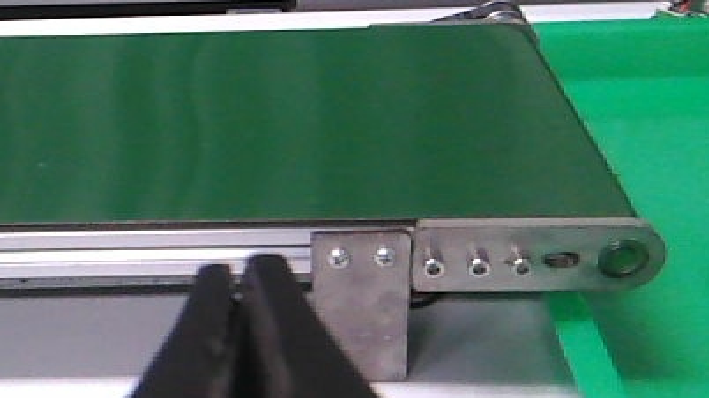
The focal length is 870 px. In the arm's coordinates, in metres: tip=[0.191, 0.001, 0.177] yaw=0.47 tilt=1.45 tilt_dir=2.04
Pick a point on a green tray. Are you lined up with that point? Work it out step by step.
Green tray: at (699, 270)
Going straight down, the gripper lands: below the picture
Error right in the picture ≈ 0.182 m
Error up in the picture ≈ 0.197 m
Picture right, in the arm's axes = (cos(yaw), sin(yaw)) = (cos(0.47), sin(0.47)) = (0.892, 0.453)
Picture up, in the arm's axes = (-sin(yaw), cos(yaw)) = (-0.453, 0.892)
Move = error right × picture right + error up × picture up = 0.182 × (0.892, 0.453) + 0.197 × (-0.453, 0.892) = (0.073, 0.258) m
Goal = tip + move = (0.191, 0.001) + (0.073, 0.258) = (0.264, 0.259) m
Length of the move = √(0.073² + 0.258²) = 0.268 m
Lined up (within 0.02 m)? 0.268 ≥ 0.02, so no
